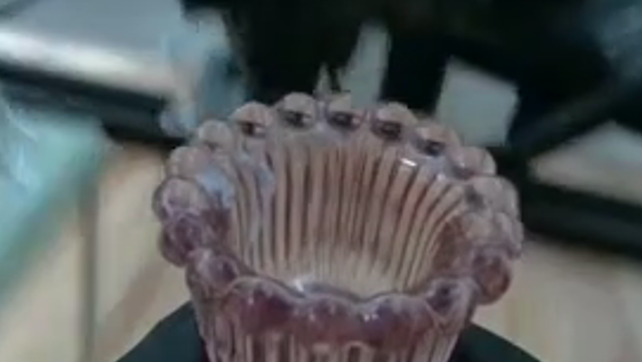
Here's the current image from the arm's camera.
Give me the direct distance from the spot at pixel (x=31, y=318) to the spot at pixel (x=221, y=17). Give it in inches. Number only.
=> 8
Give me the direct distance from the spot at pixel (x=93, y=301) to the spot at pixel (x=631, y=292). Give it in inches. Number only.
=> 15
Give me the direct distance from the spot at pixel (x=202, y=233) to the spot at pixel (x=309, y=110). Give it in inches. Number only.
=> 1
